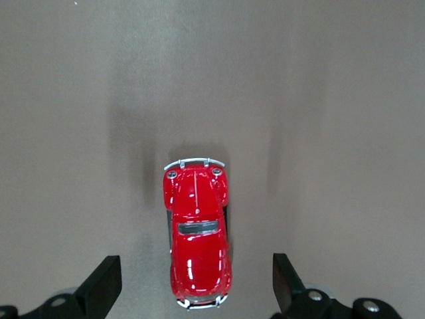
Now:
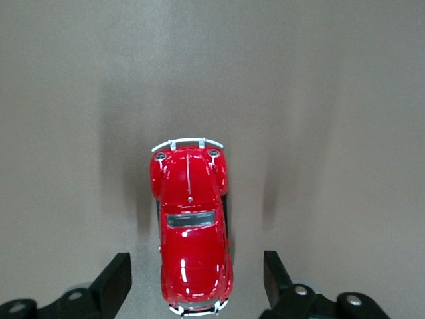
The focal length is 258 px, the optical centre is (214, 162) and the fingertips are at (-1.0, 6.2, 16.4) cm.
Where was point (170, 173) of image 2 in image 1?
[181, 189]
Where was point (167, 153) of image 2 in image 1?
[177, 171]
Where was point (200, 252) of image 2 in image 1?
[204, 254]
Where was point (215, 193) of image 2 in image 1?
[218, 205]
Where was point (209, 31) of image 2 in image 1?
[213, 67]
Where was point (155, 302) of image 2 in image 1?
[164, 297]
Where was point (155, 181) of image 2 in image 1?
[167, 194]
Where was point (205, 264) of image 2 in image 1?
[208, 264]
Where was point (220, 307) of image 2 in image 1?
[221, 301]
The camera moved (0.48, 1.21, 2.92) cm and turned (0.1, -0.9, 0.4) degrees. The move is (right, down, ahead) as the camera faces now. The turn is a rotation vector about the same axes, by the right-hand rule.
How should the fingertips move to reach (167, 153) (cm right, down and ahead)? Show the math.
Same point in image 1: (177, 171)
Lens distortion: small
Without the rotation = (177, 171) rotated by (-0.1, 0.9, -0.4) degrees = (181, 172)
Shift in y = 172 - 153 = 19 px
Pixels from centre = 172 - 162 = 10 px
Depth = (focal length · move down - pixels from centre · move ahead) / shift = (258 · 1.21 - 10 · 2.92) / 19 = (312.18 - 29.2) / 19 = 282.98 / 19 = 14.9 cm
Right of the camera = (x - centre x) · depth / focal length = (167 - 214) · 14.9 / 258 = -2.7 cm
Down from the camera = (y - centre y) · depth / focal length = (153 - 162) · 14.9 / 258 = -0.5 cm
Offset = (right, down, depth) - fingertips = (-2.7, -0.5, 14.9) - (-1.0, 6.2, 16.4) = (-1.7, -6.7, -1.5) cm
Between the fingers? no
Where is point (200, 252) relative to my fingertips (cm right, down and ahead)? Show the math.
Same point in image 1: (204, 254)
Lens distortion: small
Without the rotation = (204, 254) rotated by (-0.1, 0.9, -0.4) degrees = (209, 255)
Shift in x = 209 - 200 = 9 px, too small to triangulate
Depth by eye ≈ 14.5 cm
Right of the camera = (x - centre x) · depth / focal length = (200 - 214) · 14.5 / 258 = -0.8 cm
Down from the camera = (y - centre y) · depth / focal length = (252 - 162) · 14.5 / 258 = 5.1 cm
Offset = (right, down, depth) - fingertips = (-0.8, 5.1, 14.5) - (-1.0, 6.2, 16.4) = (0.2, -1.1, -1.9) cm
Between the fingers? maybe
